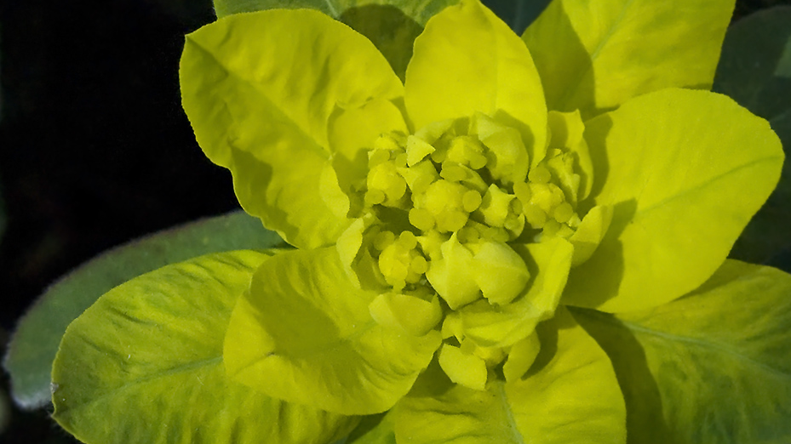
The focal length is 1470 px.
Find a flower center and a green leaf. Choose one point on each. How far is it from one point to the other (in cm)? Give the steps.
Flower center: pixel (460, 224), depth ≈ 10.8 cm
Green leaf: pixel (739, 367), depth ≈ 11.2 cm
Gap in the image plane ≈ 2.4 cm
Depth gap = 11.2 - 10.8 = 0.4 cm
Straight-line distance = √(gap in the image plane² + depth gap²) = √(2.4² + 0.4²) = 2.4 cm
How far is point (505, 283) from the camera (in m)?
0.11
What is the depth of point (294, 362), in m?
0.10
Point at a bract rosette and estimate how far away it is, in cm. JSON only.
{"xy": [509, 238], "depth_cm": 11.0}
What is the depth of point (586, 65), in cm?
11.5
